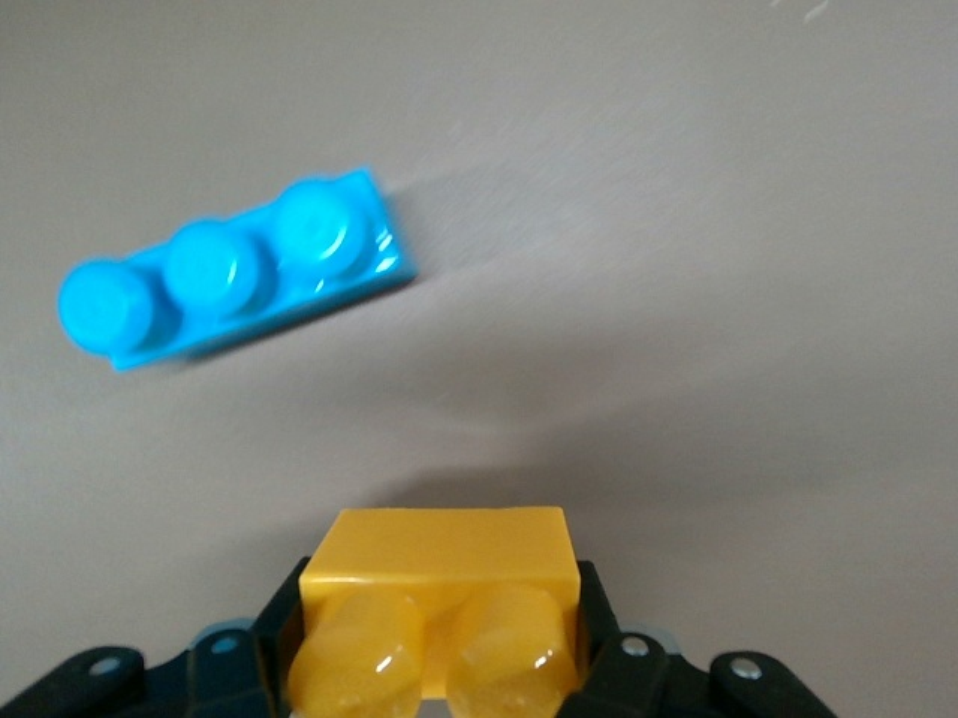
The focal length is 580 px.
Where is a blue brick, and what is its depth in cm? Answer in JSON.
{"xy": [231, 280], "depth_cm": 15.4}
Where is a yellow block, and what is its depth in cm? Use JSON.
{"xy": [454, 602], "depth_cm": 12.2}
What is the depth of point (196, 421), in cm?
21.4
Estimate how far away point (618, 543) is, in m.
0.22
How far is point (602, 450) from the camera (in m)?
0.21
